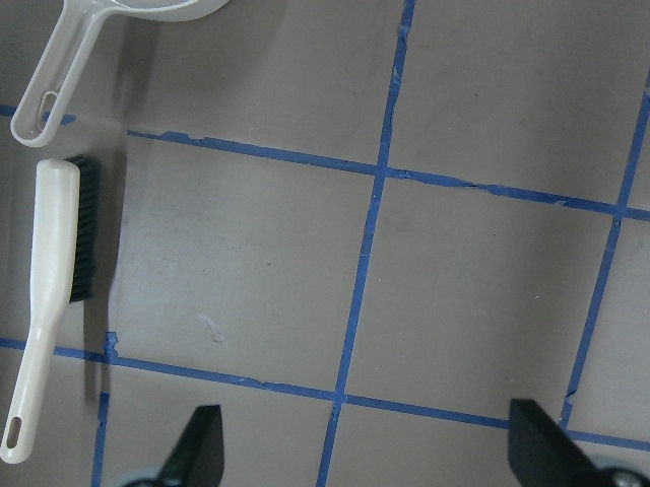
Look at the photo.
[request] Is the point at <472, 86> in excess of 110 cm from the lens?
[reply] no
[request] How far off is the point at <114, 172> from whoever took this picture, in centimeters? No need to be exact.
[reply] 47 cm
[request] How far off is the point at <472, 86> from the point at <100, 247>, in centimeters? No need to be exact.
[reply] 40 cm
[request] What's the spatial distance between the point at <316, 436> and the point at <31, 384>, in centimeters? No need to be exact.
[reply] 28 cm
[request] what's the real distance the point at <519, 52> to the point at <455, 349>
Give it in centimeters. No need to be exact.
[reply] 30 cm
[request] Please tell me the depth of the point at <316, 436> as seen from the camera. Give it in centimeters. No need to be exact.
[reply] 51 cm
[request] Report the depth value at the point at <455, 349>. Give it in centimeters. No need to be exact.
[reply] 49 cm
